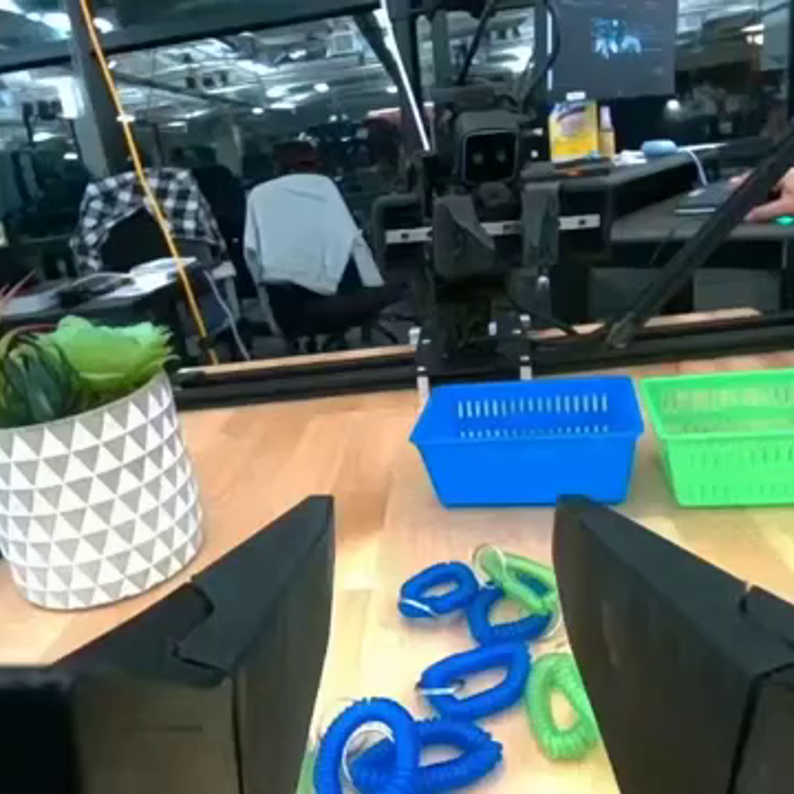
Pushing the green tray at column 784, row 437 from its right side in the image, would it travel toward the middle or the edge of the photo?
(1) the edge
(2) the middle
(2) the middle
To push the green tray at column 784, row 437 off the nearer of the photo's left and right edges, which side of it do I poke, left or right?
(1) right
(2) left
(2) left
